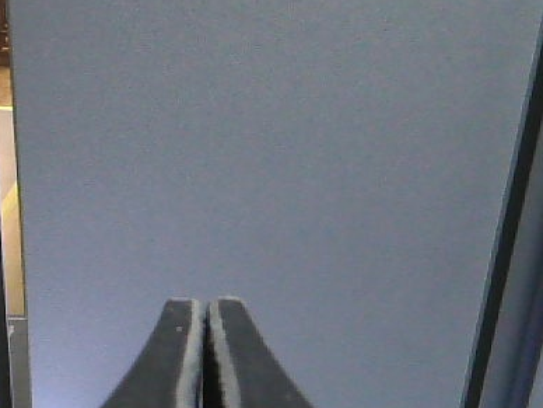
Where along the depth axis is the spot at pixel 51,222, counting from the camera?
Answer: About 20.9 in.
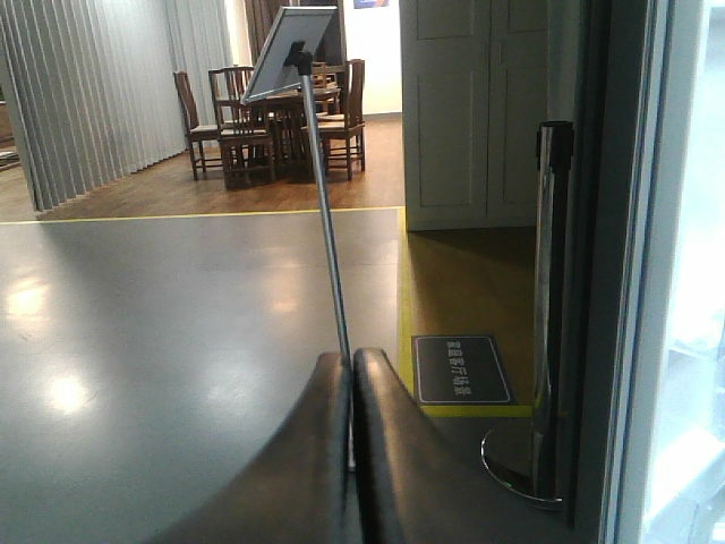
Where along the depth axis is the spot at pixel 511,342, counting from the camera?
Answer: About 80.9 in.
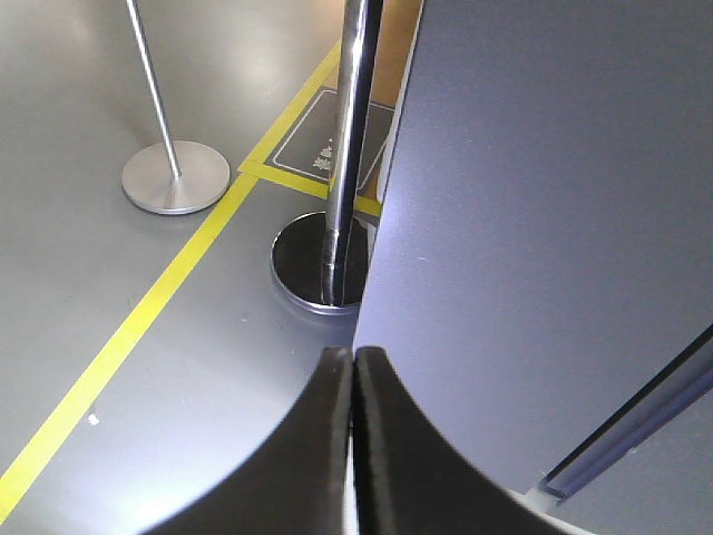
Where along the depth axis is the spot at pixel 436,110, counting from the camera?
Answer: About 20.3 in.
